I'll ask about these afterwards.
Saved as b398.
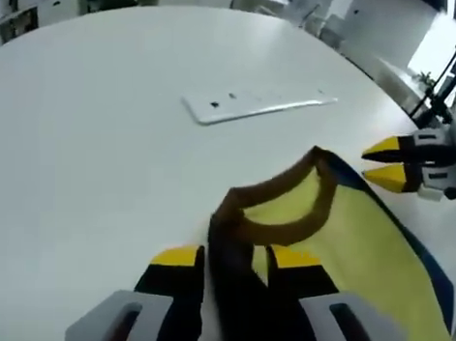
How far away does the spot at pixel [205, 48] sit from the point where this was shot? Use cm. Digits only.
33
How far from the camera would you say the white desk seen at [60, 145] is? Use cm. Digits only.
15
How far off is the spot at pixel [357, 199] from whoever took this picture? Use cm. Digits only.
20
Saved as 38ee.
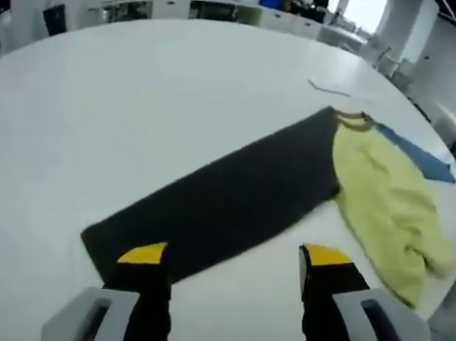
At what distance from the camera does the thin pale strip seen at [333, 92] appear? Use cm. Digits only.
47
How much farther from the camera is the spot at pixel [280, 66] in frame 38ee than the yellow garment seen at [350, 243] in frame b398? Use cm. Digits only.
34
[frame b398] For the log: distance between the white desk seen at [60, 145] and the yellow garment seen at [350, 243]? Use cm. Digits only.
30
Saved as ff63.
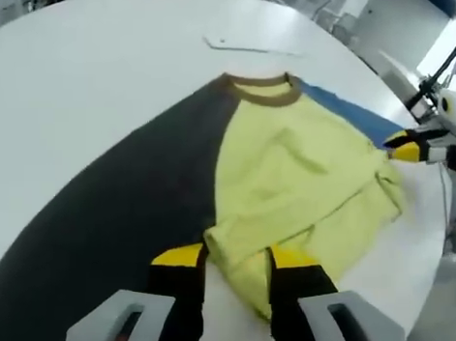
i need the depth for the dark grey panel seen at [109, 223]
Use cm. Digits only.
14
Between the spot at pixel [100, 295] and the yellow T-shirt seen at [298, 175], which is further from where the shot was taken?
yellow T-shirt seen at [298, 175]
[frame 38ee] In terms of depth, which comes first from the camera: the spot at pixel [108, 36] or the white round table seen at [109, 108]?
white round table seen at [109, 108]
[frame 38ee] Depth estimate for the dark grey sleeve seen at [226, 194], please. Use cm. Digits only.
23
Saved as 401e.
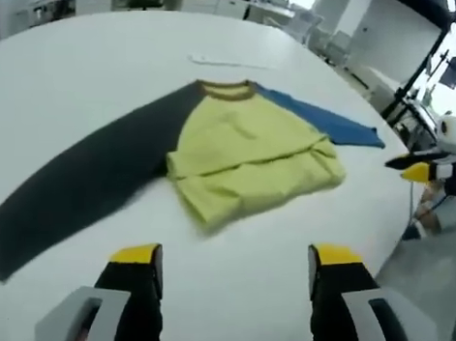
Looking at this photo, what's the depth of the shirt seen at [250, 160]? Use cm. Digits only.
28
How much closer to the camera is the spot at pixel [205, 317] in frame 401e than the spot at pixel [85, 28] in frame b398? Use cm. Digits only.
15
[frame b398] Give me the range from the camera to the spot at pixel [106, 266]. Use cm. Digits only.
11
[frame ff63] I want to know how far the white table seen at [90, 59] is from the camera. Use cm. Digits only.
23
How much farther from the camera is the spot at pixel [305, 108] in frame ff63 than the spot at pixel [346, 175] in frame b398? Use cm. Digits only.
7
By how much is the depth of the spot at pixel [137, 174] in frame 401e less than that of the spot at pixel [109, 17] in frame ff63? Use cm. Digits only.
9
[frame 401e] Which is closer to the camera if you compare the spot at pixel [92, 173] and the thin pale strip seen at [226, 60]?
spot at pixel [92, 173]
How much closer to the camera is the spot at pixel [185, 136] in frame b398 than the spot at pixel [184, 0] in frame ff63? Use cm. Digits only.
27
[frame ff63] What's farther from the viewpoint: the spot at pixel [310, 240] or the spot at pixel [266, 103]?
spot at pixel [266, 103]
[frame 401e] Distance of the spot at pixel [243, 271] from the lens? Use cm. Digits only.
21
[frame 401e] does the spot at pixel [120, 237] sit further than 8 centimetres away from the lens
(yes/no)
Yes.
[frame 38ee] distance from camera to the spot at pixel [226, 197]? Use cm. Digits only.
23
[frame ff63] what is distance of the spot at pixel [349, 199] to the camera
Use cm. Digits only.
21
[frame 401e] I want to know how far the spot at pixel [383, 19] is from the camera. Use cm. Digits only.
261
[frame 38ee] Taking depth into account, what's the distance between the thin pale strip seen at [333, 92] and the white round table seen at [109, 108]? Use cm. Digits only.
52
